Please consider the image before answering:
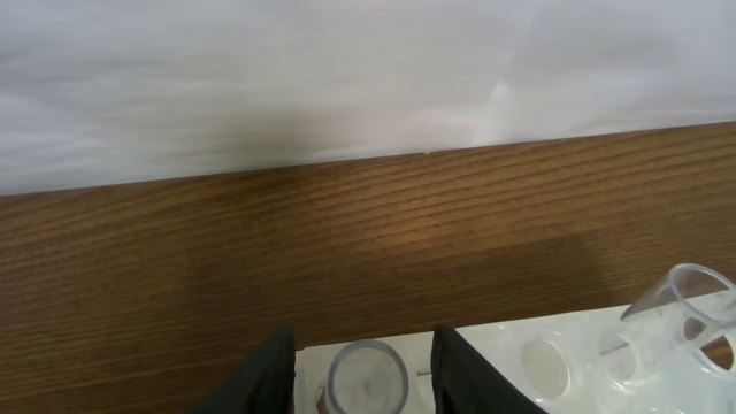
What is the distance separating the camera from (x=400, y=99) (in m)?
0.23

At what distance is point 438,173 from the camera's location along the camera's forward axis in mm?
265

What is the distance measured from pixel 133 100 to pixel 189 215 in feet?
0.25

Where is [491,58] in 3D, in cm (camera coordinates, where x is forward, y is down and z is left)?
(21.1, -8.5, -7.4)

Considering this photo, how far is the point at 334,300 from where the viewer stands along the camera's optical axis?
216 mm

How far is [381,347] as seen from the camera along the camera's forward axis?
7.91 inches

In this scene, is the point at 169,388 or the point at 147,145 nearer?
the point at 169,388

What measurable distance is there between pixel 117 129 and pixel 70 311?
0.351ft

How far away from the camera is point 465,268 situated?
0.23 meters

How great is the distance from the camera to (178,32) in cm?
17.2

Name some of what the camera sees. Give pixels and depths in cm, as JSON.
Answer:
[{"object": "test tube", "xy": [340, 370], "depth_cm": 19.4}]

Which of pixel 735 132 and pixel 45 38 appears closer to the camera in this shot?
pixel 45 38

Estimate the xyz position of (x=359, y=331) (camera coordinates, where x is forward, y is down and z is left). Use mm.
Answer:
(207, 69, 1)

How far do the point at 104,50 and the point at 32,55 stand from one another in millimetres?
31

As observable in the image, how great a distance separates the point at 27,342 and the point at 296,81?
203mm

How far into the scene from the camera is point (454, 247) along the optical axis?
0.23 meters

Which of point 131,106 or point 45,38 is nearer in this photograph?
point 45,38

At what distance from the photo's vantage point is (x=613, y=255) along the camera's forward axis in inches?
9.21
